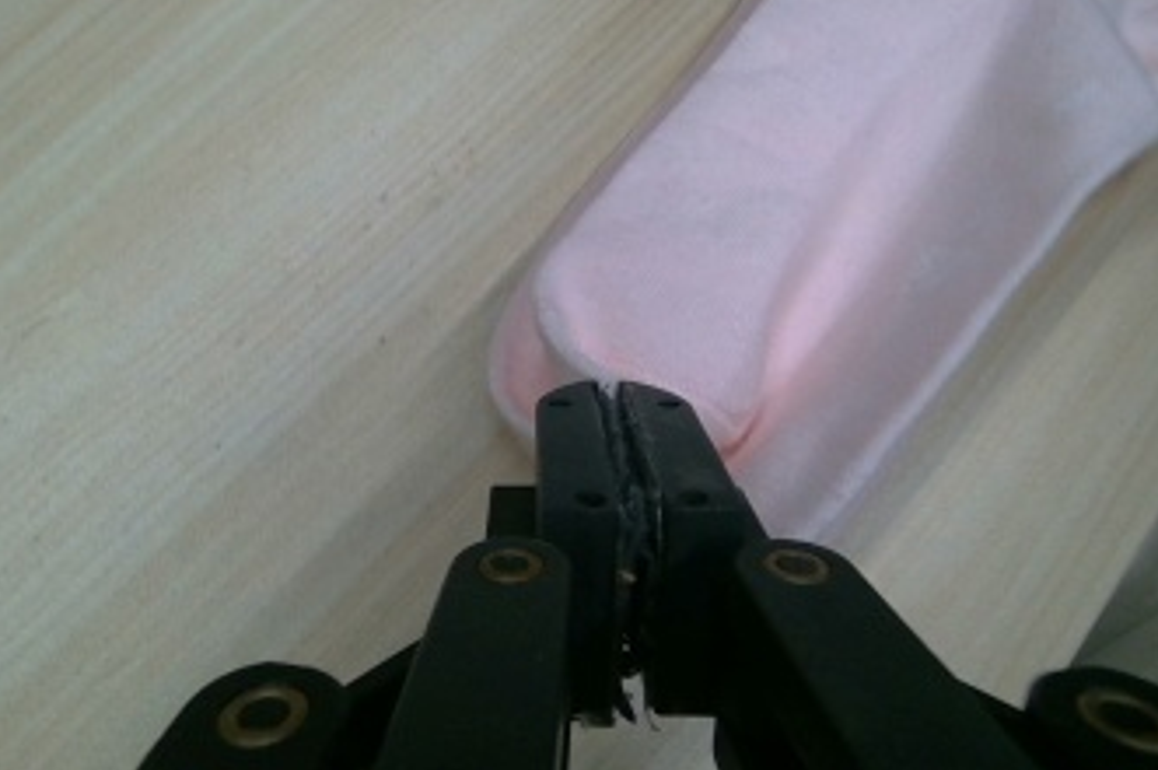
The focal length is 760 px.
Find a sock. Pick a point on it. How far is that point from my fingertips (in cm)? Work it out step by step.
Where the fingertips would meet: pixel (607, 460), depth ≈ 11.4 cm
Sock: pixel (851, 201), depth ≈ 15.2 cm
Forward = object depth − fingertip depth = 15.2 − 11.4 = 3.8 cm
Right of the fingertips ≈ 5.3 cm
Down from the fingertips ≈ -4.9 cm
Distance = √(forward² + right² + down²) = √(3.8² + 5.3² + (-4.9)²) = 8.2 cm
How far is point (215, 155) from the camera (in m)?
0.146
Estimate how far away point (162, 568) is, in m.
0.127
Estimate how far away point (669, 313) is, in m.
0.135
